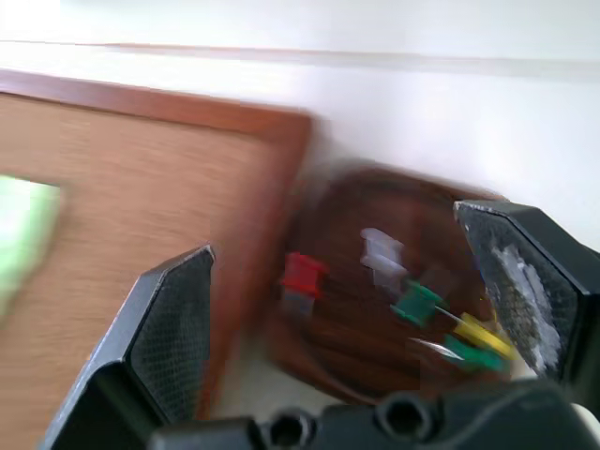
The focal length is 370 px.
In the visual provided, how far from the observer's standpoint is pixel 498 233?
8.0 cm

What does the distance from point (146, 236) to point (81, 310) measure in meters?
0.038

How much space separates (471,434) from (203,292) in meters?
0.067

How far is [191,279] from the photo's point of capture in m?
0.088

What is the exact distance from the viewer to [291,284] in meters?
0.149

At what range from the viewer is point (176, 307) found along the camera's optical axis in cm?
7.8

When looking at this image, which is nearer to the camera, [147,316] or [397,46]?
[147,316]

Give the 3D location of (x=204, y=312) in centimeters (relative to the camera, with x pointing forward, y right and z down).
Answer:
(9.3, -2.3, 2.2)

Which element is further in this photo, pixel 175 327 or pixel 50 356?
pixel 50 356

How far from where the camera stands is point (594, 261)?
0.063 meters

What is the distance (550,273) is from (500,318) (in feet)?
0.079

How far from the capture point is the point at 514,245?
75 millimetres

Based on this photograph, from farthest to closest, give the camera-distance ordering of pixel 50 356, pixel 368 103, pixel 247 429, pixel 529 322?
pixel 368 103 → pixel 50 356 → pixel 529 322 → pixel 247 429

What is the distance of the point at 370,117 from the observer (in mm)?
218

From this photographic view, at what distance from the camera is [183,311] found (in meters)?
0.081

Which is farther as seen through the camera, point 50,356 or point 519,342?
point 50,356

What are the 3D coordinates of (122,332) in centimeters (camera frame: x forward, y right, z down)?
(6.5, -3.1, 1.9)

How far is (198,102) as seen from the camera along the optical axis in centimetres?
19.2

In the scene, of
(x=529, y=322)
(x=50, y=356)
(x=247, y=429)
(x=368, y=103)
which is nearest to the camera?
(x=247, y=429)

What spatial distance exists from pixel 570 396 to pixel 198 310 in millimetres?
76

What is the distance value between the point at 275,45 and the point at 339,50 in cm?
4.6

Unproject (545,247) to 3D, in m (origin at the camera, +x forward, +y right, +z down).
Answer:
(0.067, 0.045, 0.004)
